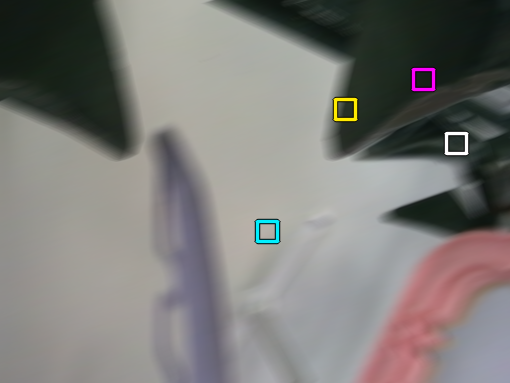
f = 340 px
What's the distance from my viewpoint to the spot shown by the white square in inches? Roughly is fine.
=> About 11 inches
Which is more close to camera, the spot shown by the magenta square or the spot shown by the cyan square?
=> The spot shown by the magenta square
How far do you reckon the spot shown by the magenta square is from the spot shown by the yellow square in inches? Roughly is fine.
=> About 2 inches
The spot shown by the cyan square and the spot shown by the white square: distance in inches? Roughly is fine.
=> About 12 inches
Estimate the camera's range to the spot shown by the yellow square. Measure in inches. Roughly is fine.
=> About 5 inches
